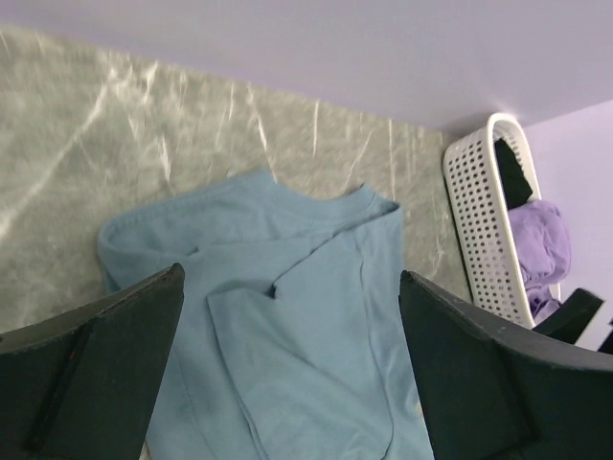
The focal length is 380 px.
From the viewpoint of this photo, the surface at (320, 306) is 35.2cm away.
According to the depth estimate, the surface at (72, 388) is 8.0cm from the camera.
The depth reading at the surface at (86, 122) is 23.3cm.
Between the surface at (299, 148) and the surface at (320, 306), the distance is 15.4cm.
